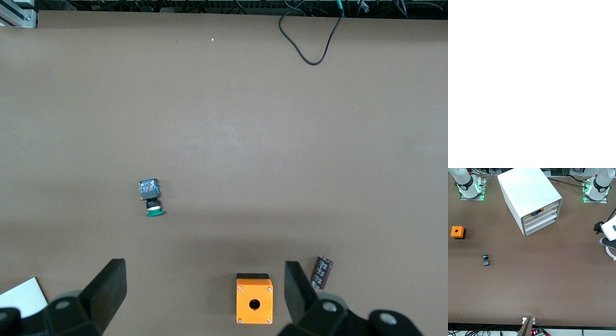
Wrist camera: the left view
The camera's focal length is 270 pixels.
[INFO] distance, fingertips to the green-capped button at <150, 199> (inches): 17
